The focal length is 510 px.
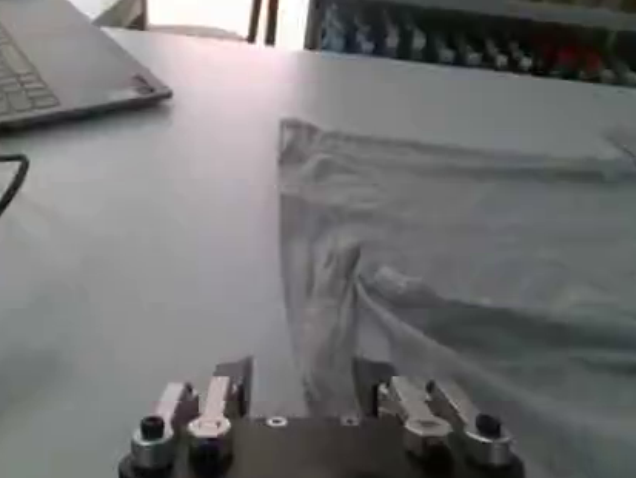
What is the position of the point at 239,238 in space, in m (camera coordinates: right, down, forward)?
(-0.054, 0.000, 0.342)

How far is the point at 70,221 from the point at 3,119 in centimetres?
13.9

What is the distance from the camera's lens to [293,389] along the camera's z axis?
10.09 inches

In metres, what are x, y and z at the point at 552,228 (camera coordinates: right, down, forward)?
(0.179, -0.007, 0.407)

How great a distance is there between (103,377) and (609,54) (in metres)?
1.657

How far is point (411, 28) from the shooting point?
4.738 feet

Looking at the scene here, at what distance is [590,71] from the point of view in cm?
141.7

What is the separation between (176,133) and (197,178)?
77mm

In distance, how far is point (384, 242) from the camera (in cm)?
36.1

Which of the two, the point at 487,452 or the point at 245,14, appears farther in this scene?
the point at 245,14

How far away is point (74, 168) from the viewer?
14.97 inches

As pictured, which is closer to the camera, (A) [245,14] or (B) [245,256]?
(B) [245,256]

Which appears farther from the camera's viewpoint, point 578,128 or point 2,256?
point 578,128

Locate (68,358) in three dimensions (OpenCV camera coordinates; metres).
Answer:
(-0.128, 0.061, 0.248)

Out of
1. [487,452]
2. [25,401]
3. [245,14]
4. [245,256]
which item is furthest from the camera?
[245,14]

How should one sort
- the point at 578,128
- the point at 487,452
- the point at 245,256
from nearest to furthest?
1. the point at 487,452
2. the point at 245,256
3. the point at 578,128

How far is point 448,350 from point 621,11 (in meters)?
1.391

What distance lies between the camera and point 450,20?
1520 mm

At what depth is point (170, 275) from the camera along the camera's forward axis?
306 mm

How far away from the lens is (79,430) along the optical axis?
8.66 inches

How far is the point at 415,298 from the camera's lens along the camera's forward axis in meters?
0.315

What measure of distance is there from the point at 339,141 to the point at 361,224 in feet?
0.419

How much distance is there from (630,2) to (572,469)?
144.6 centimetres
